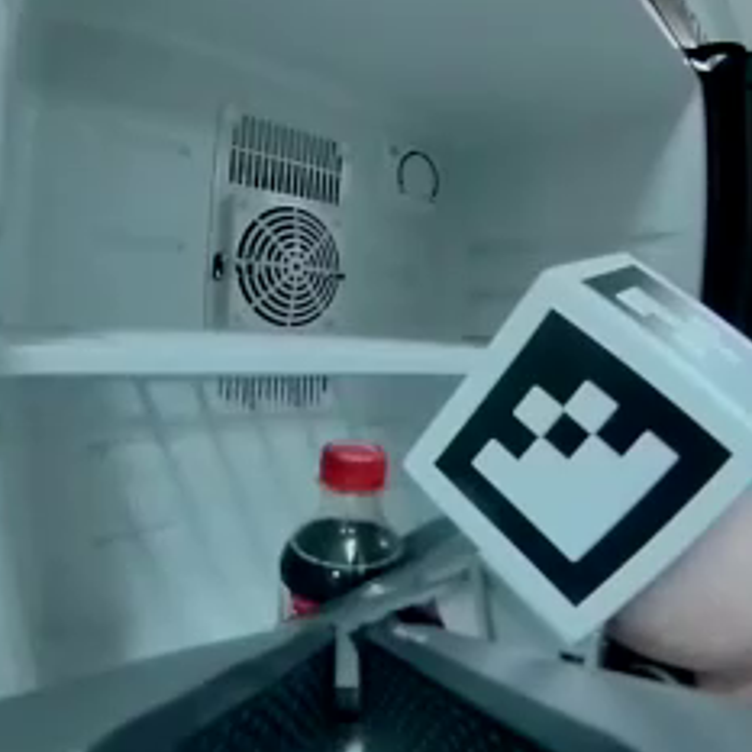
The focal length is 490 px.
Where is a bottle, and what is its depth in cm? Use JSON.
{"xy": [343, 547], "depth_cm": 20.4}
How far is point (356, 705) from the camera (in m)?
0.102
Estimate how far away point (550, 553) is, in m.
0.104
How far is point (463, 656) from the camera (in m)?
0.089
